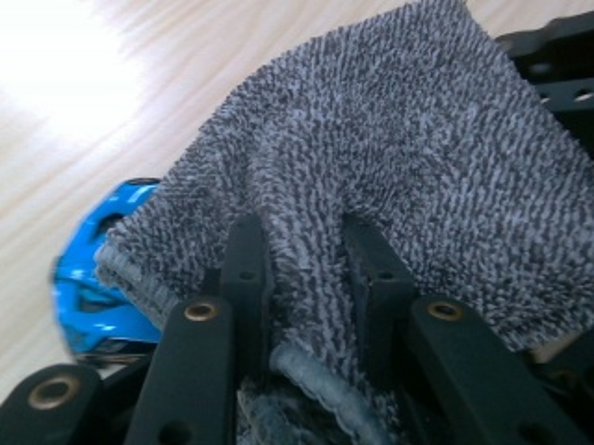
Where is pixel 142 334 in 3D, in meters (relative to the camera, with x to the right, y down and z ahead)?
(-0.045, 0.033, 0.114)

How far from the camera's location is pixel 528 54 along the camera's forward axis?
12.9 cm

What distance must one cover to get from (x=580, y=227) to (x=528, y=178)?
0.57 inches

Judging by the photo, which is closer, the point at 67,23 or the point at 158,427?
the point at 158,427

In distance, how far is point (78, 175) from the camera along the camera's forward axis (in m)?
0.179

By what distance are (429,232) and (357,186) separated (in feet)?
0.065

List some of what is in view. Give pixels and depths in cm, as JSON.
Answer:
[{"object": "grey towel", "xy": [427, 177], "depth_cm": 10.0}]

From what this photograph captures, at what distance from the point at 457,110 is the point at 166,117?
14.1 centimetres

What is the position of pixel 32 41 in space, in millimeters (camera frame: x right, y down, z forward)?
(-155, -106, 222)

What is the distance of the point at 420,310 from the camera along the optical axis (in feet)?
0.229

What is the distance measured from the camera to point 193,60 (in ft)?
0.709

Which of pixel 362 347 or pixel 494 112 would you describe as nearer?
pixel 362 347

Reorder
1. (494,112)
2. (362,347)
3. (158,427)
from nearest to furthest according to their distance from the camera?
1. (158,427)
2. (362,347)
3. (494,112)

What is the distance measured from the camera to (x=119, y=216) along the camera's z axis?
0.147m

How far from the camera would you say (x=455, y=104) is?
4.31 inches

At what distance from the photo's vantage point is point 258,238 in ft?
0.291

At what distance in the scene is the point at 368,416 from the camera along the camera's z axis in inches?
2.87
